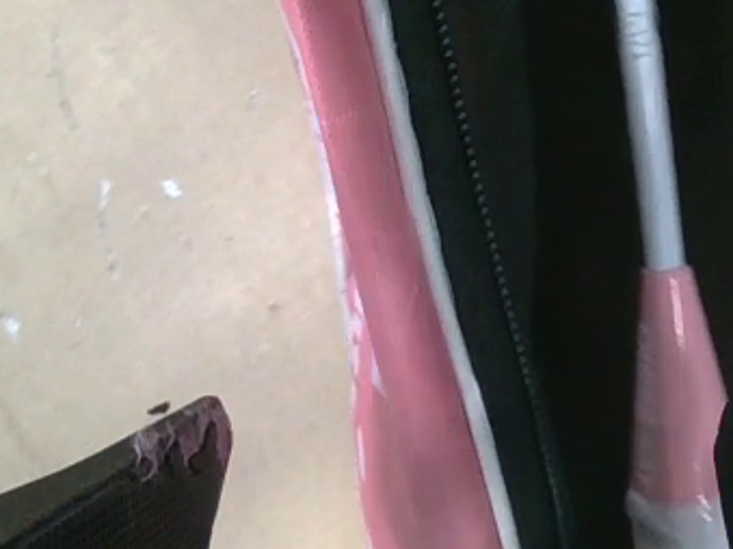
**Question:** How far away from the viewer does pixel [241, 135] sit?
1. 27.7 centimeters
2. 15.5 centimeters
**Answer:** 1. 27.7 centimeters

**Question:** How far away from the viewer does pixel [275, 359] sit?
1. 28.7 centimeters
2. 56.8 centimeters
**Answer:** 1. 28.7 centimeters

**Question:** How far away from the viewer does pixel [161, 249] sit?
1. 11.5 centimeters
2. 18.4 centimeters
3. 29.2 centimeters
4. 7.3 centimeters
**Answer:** 3. 29.2 centimeters

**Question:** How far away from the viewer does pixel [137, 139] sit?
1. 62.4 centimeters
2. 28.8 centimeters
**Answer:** 2. 28.8 centimeters

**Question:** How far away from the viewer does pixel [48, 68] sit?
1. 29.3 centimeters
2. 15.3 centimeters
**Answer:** 1. 29.3 centimeters

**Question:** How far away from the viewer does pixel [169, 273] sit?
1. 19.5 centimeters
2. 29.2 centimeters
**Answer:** 2. 29.2 centimeters

